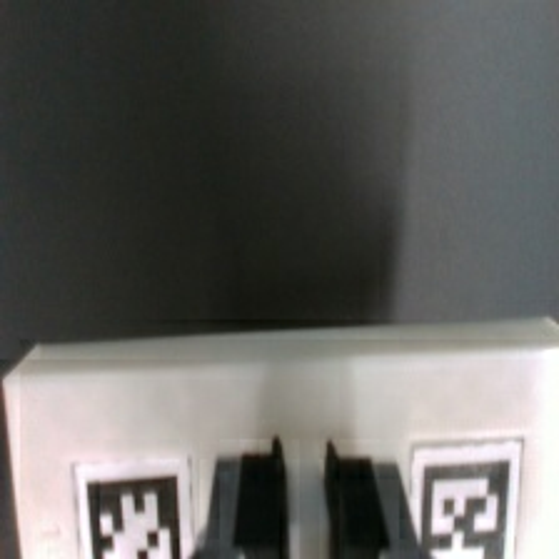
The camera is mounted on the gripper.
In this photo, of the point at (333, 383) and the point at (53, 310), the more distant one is the point at (53, 310).
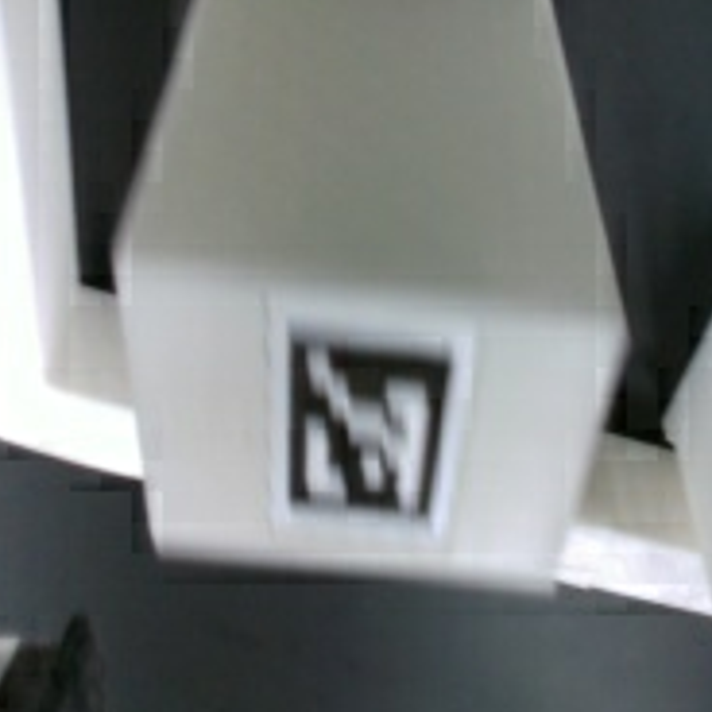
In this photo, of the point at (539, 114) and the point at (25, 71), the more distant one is the point at (25, 71).
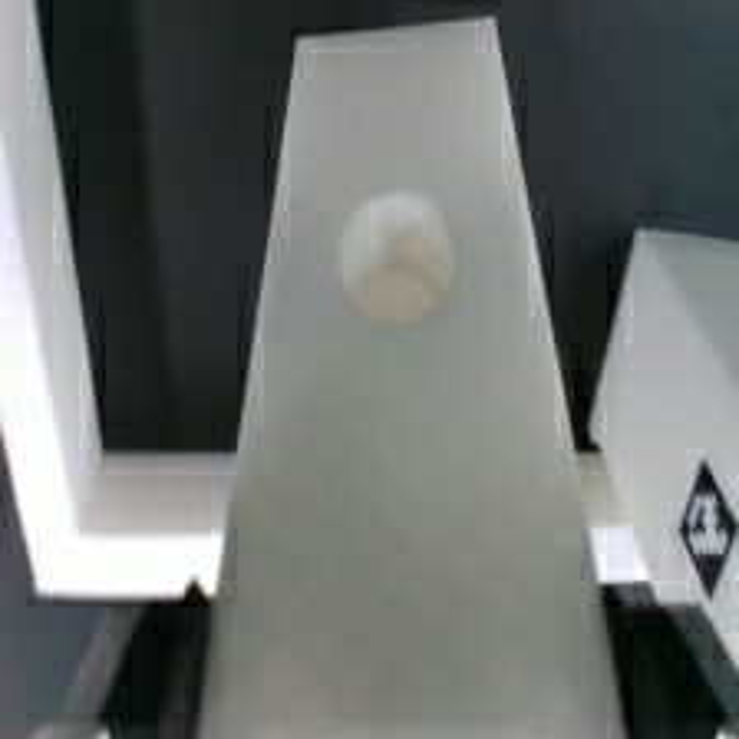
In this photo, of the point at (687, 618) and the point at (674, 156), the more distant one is the point at (674, 156).
